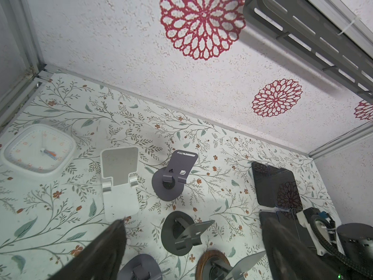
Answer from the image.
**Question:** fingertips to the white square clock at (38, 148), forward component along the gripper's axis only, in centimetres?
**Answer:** 19.1 centimetres

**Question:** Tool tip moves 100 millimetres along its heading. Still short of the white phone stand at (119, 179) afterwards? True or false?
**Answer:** true

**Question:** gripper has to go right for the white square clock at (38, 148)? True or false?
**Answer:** false

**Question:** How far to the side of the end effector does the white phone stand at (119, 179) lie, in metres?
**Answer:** left 0.156 metres

